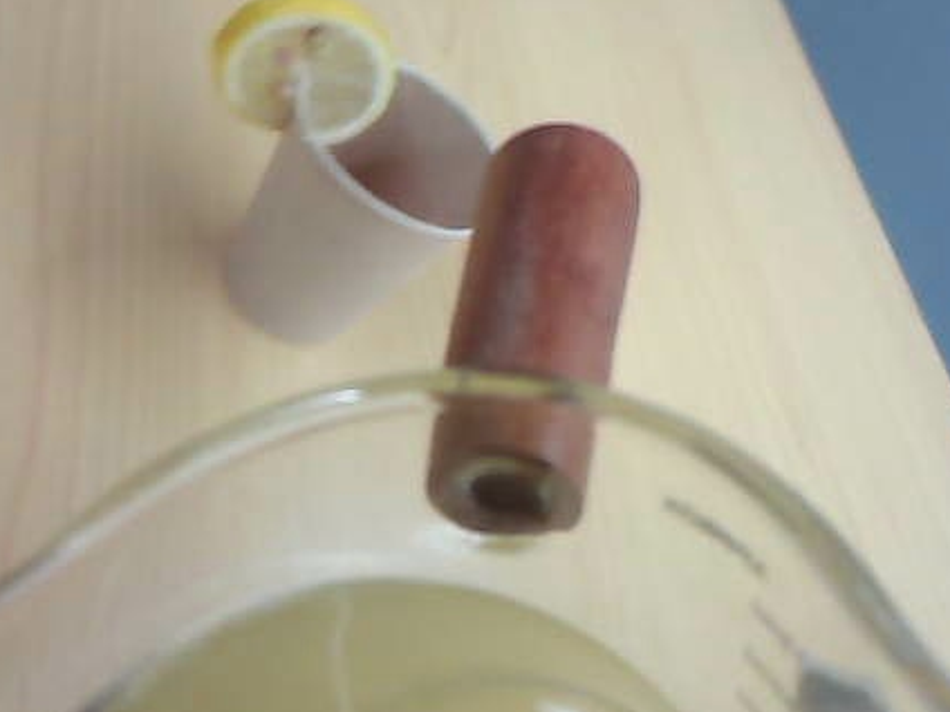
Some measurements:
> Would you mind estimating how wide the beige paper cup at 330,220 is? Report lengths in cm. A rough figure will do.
6 cm wide.
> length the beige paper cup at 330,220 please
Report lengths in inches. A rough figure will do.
around 4 in
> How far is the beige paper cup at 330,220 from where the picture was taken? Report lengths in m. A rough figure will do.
About 0.32 m.
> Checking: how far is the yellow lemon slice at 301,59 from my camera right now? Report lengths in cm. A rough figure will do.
Somewhere near 32 cm.
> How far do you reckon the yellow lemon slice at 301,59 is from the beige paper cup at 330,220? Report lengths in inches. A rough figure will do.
Best guess: 2 in.
